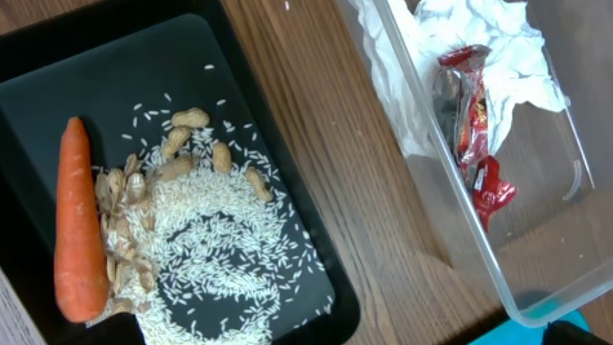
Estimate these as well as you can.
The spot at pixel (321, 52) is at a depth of 32.8 cm.
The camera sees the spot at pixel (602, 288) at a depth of 25.4 cm.
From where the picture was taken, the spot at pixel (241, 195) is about 31.9 cm away.
